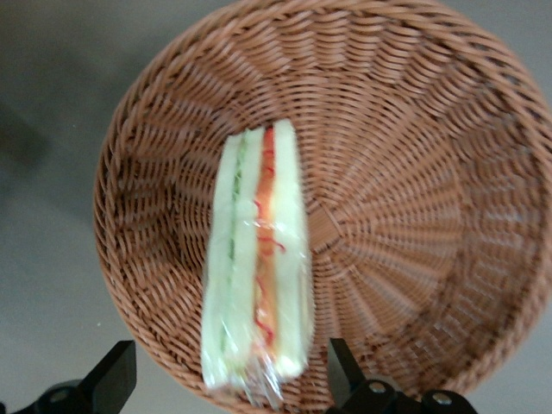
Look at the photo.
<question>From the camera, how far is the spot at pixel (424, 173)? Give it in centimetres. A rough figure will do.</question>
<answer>roughly 23 centimetres</answer>
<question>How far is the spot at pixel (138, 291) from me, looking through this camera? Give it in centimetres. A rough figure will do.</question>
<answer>roughly 24 centimetres</answer>
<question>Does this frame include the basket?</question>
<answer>yes</answer>
